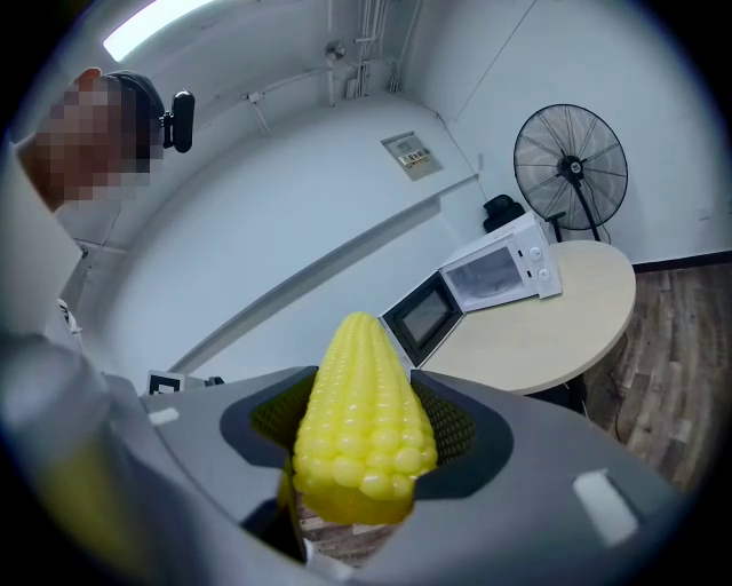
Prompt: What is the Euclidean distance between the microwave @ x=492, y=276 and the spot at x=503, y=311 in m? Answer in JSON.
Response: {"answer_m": 0.29}

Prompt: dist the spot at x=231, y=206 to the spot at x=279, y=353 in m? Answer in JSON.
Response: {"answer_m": 1.39}

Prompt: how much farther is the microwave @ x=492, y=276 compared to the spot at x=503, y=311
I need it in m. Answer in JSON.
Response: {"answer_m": 0.22}

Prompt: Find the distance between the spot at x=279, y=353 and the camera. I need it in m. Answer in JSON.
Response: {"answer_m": 1.39}

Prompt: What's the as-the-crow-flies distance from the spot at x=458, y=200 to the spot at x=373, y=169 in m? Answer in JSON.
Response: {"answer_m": 0.89}

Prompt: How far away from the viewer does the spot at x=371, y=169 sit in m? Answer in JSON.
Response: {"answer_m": 1.39}

